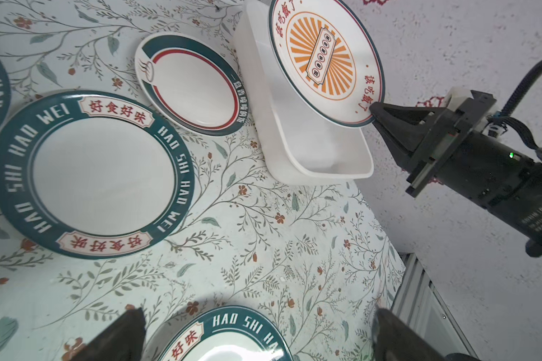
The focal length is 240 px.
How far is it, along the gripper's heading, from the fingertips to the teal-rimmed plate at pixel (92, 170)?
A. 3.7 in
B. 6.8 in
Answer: B
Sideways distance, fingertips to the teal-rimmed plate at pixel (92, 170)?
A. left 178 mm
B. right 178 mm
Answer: A
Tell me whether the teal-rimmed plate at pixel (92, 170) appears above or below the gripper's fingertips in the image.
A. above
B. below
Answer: A
